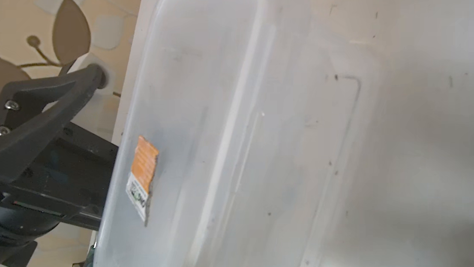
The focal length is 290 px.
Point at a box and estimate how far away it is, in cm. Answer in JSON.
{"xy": [217, 162], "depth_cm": 9.8}
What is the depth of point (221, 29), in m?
0.113
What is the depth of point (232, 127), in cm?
9.7
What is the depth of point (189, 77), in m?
0.130
